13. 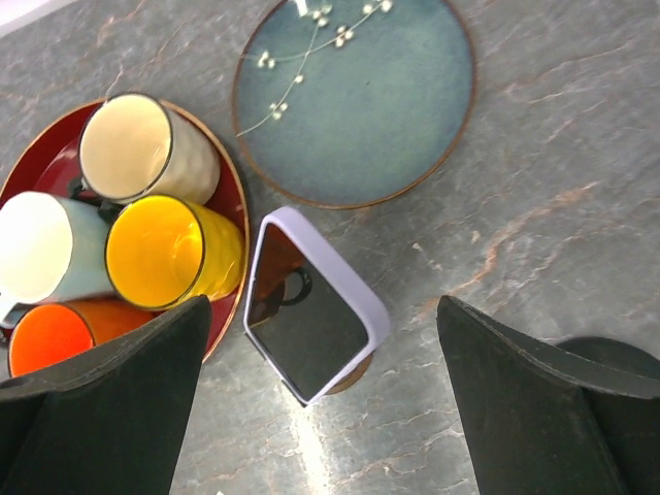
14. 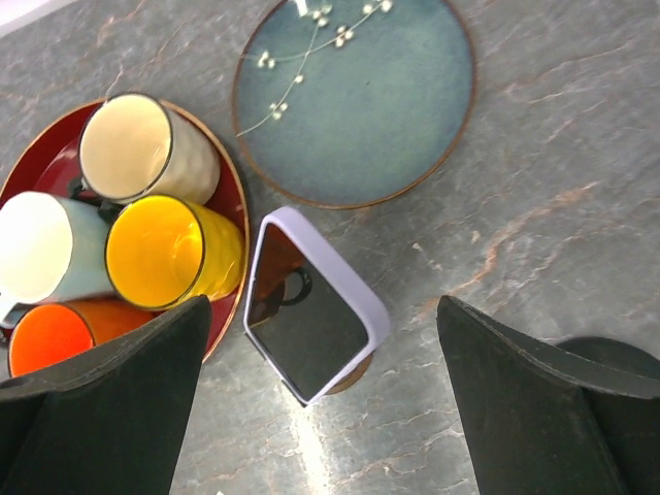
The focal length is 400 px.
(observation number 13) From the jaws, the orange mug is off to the left as seen in the photo.
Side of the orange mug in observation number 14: left.
